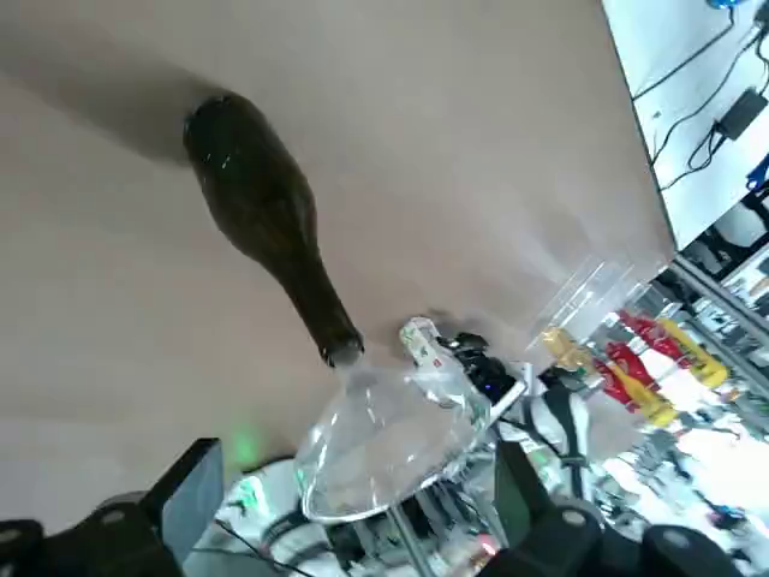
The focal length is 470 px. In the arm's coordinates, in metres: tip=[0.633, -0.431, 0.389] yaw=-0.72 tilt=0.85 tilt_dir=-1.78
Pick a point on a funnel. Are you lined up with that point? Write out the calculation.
Funnel: pixel (385, 438)
Going straight down, the gripper lands at: (153, 50)
Error right in the image ~ 0.032 m
Error up in the image ~ -0.118 m
Image right, in the arm's axes = (cos(yaw), sin(yaw)) = (cos(-0.72), sin(-0.72)) = (0.752, -0.659)
Image up, in the arm's axes = (-sin(yaw), cos(yaw)) = (0.659, 0.752)
Move = error right * image right + error up * image up = 0.032 * (0.752, -0.659) + (-0.118) * (0.659, 0.752) = (-0.054, -0.110) m
Target = tip + move = (0.633, -0.431) + (-0.054, -0.110) = (0.579, -0.541) m
Length of the move = sqrt((-0.054)**2 + (-0.110)**2) = 0.123 m
Lined up (within 0.02 m)? 0.123 >= 0.02, so no
